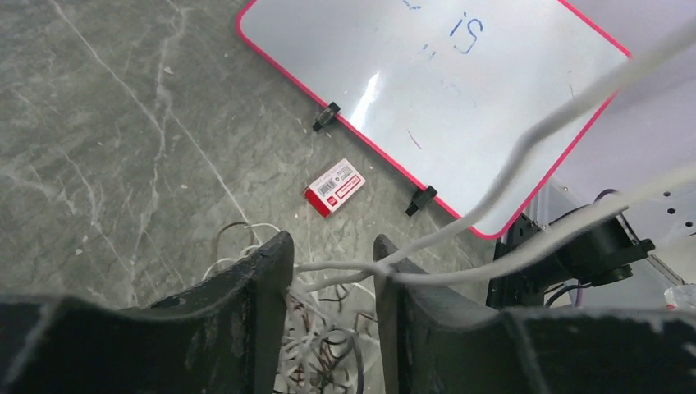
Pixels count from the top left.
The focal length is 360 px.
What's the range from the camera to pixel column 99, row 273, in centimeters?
About 25.4 centimeters from the camera.

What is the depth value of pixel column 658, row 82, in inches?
I'd say 21.0 inches.

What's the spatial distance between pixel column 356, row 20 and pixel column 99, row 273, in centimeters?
38.0 centimeters

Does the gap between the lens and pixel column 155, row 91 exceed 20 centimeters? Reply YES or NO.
YES

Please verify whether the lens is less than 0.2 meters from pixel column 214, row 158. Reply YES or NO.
NO

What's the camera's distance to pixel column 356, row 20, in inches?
Close to 17.1 inches.

